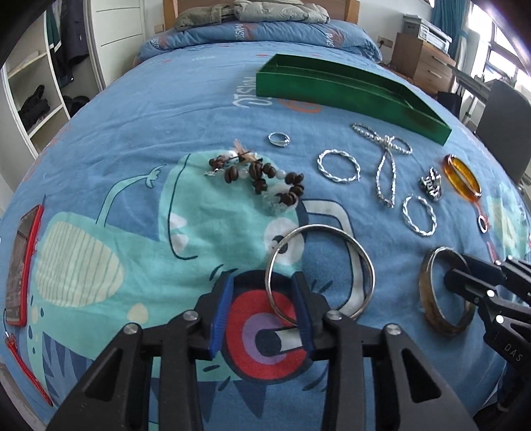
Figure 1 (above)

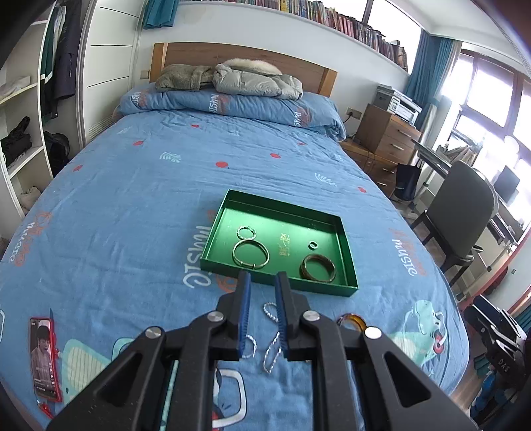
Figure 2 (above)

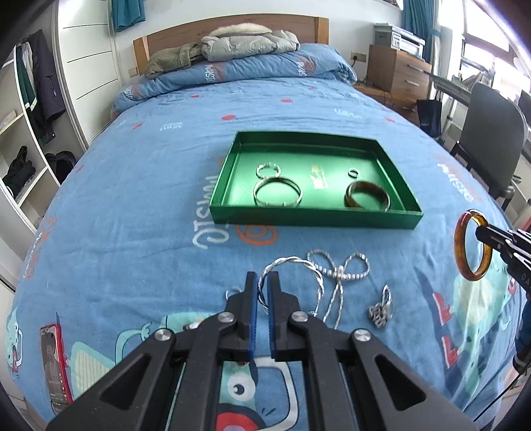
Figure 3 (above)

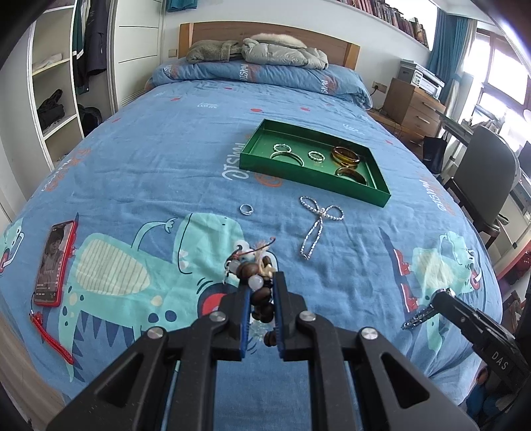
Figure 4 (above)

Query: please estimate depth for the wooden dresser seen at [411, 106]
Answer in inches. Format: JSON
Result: {"value_in": 47.9}
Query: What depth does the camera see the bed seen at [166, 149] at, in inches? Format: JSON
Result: {"value_in": 15.9}
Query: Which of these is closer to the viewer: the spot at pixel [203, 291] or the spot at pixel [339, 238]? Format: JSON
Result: {"value": "spot at pixel [203, 291]"}
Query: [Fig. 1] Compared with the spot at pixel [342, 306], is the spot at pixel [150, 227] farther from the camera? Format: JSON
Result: {"value": true}
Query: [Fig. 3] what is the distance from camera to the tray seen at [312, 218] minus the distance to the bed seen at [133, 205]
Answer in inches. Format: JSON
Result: {"value_in": -2.3}
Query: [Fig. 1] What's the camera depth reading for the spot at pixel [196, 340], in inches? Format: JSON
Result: {"value_in": 2.4}
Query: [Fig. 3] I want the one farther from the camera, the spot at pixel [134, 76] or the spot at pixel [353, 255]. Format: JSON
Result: {"value": "spot at pixel [134, 76]"}
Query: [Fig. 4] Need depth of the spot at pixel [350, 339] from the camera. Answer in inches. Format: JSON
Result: {"value_in": 2.7}
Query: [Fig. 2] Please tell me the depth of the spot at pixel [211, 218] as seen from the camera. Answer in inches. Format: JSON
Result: {"value_in": 17.6}
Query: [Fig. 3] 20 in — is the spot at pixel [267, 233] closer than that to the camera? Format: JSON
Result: {"value": true}
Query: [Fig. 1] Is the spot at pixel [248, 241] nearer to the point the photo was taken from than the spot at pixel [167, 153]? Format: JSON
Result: {"value": true}
